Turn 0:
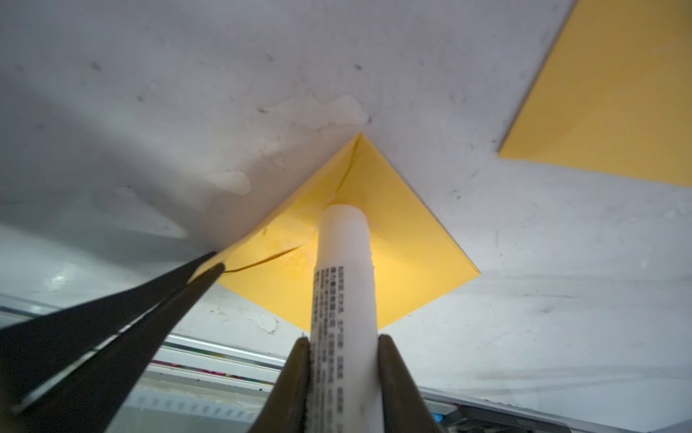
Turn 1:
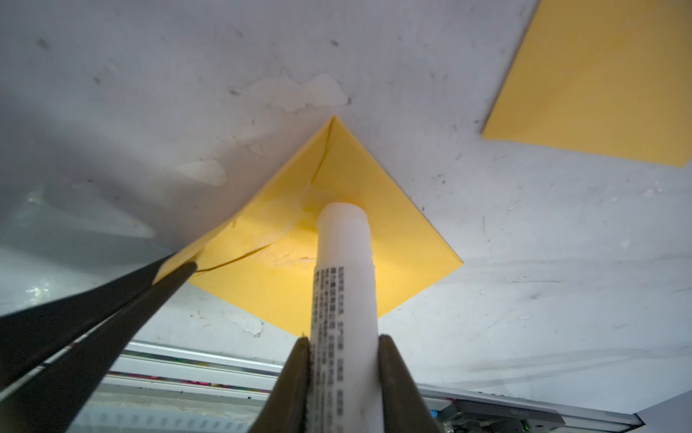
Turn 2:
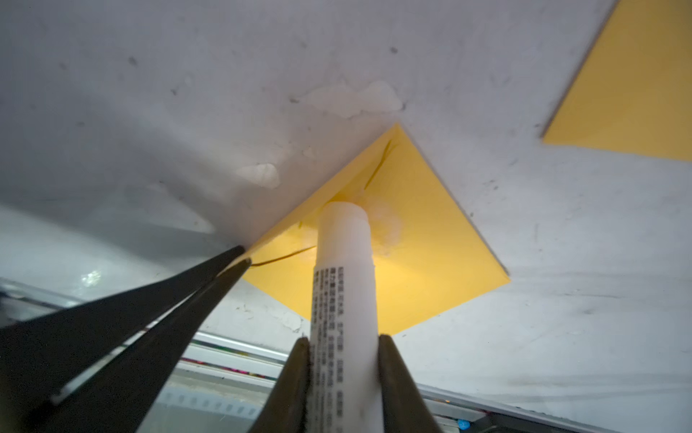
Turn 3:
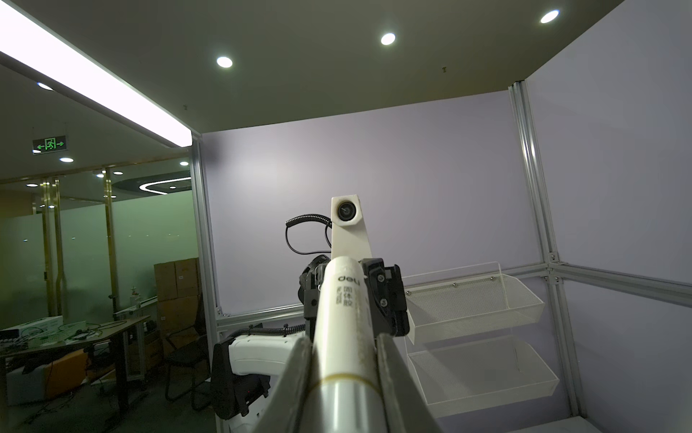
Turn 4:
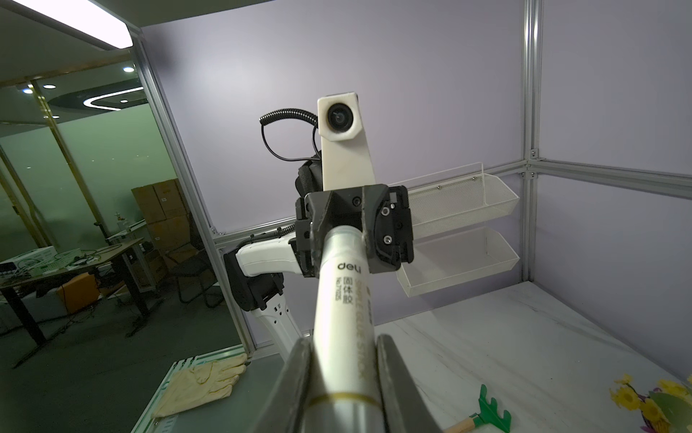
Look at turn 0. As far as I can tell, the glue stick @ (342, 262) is 3.6 inches from the camera.
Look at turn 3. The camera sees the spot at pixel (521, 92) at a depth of 29.6 inches.
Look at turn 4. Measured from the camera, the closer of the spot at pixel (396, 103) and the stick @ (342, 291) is the stick @ (342, 291).
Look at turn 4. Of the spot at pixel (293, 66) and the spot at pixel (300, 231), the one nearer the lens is the spot at pixel (300, 231).
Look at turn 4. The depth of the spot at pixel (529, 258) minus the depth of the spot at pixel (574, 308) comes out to 4.6 inches.
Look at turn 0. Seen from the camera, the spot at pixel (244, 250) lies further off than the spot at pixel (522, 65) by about 1.5 inches.
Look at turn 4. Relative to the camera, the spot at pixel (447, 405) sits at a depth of 22.1 inches.
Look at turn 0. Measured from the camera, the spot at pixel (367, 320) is 3.3 inches away.
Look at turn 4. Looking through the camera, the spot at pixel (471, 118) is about 28.7 inches away.
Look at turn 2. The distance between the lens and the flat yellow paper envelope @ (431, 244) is 4.8 inches.
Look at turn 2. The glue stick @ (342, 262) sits 3.6 inches from the camera.
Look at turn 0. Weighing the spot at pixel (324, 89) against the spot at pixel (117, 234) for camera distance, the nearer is the spot at pixel (324, 89).
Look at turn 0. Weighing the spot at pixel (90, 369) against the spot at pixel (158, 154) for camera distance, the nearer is the spot at pixel (90, 369).
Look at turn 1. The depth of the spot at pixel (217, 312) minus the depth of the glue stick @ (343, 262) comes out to 2.0 inches.
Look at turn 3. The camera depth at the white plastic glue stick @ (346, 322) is 3.7 inches.
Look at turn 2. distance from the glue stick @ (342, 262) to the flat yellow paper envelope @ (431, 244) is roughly 2.1 inches
